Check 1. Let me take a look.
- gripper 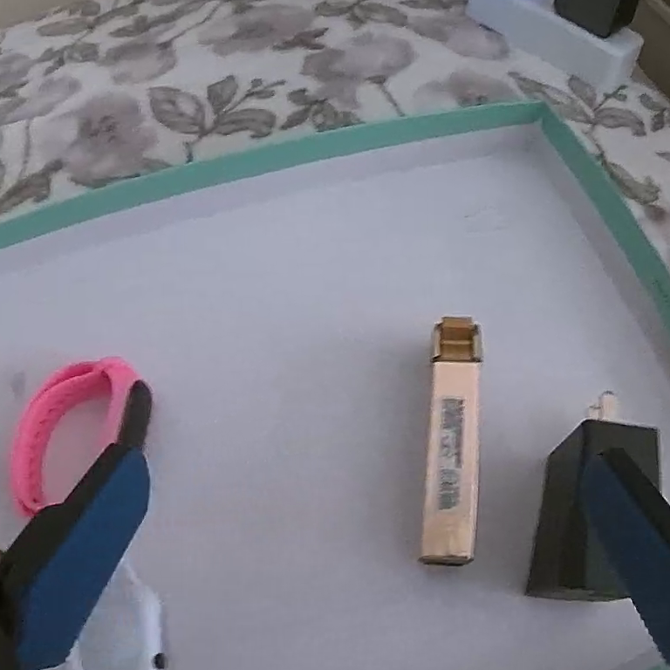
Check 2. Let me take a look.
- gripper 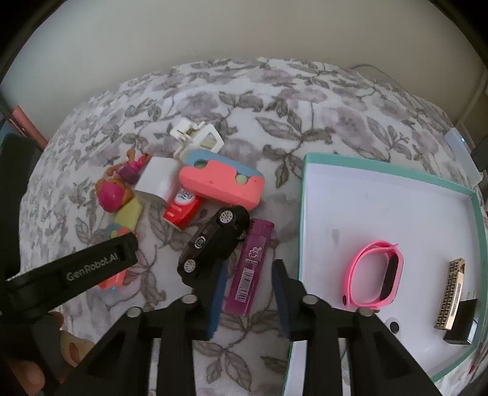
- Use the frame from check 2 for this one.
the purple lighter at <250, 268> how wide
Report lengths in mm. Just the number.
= 19
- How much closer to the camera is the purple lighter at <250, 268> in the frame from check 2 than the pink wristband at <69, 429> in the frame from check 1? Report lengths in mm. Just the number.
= 38
